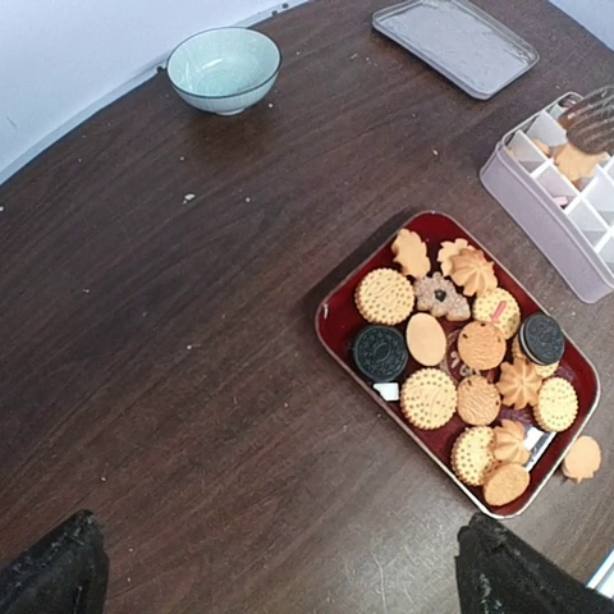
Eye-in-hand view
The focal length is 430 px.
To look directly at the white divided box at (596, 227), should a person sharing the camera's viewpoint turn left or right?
Right.
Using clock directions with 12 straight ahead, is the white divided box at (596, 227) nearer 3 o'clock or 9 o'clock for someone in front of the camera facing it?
9 o'clock.
